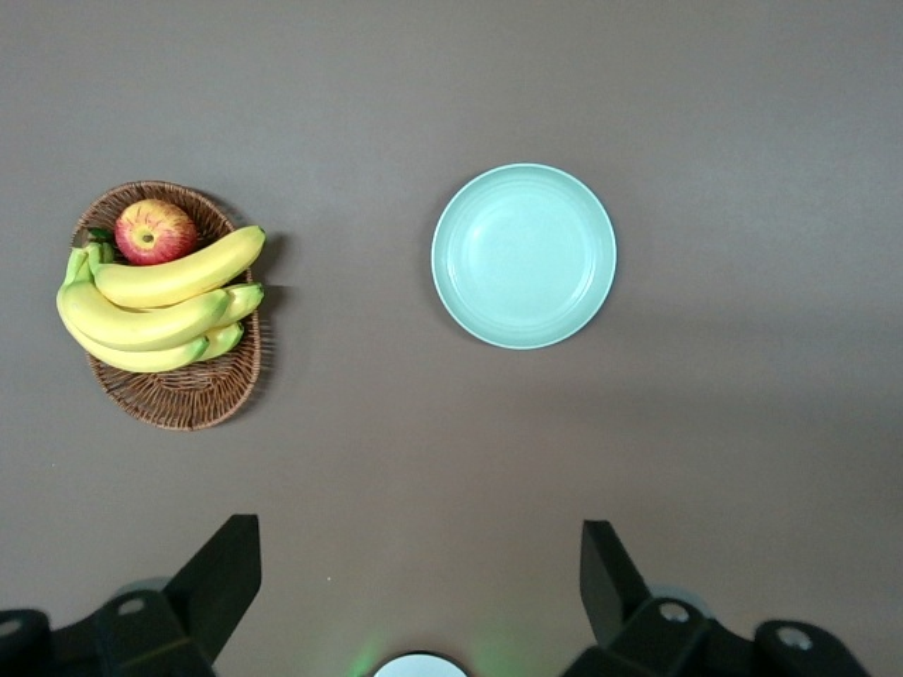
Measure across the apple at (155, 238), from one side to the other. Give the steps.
Actual size ≈ 6.4 cm
Edge pixels: (155, 199), (155, 263)
Size in the image = 263 - 199 = 64 px
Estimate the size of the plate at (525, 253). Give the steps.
Actual size ≈ 19.9 cm
Edge pixels: (524, 164), (524, 349)
Size in the image = 349 - 164 = 185 px
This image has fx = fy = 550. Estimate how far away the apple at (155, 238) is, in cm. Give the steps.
Distance = focal length × actual size / size in the image = 550 × 6.4 / 64 = 55.0 cm
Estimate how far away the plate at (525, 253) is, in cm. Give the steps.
Distance = focal length × actual size / size in the image = 550 × 19.9 / 185 = 59.2 cm
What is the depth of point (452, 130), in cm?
59.0
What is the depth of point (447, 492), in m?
0.672
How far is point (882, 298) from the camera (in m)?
0.611
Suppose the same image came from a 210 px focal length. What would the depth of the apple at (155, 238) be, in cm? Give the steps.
Distance = focal length × actual size / size in the image = 210 × 6.4 / 64 = 21.0 cm
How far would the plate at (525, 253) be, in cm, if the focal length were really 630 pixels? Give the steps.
Distance = focal length × actual size / size in the image = 630 × 19.9 / 185 = 67.8 cm
